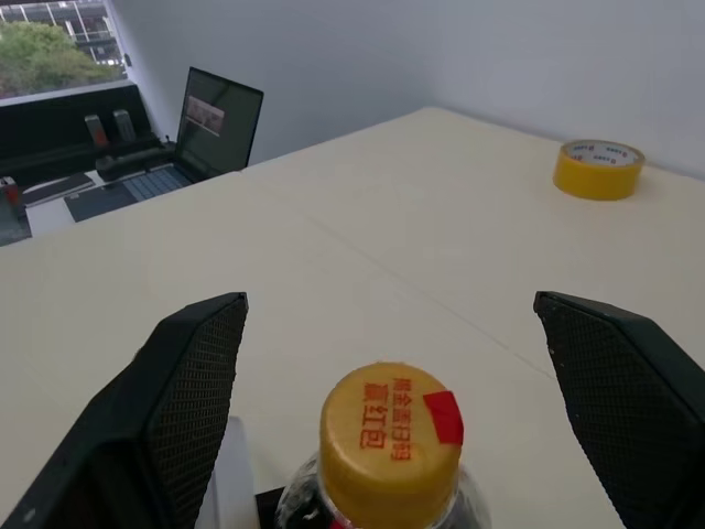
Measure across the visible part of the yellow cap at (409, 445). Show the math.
Real size: about 2.9 cm
Edges: (320, 445), (461, 445)
Size in pixels = 461 - 320 = 141 px
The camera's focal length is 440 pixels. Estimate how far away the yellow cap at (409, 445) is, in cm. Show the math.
Distance = focal length * real size / size in pixels = 440 * 2.9 / 141 = 9.0 cm
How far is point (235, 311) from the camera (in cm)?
9.5
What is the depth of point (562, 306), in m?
0.09
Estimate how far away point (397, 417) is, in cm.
9.2
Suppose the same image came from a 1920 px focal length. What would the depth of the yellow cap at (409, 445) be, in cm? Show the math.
Distance = focal length * real size / size in pixels = 1920 * 2.9 / 141 = 39.5 cm
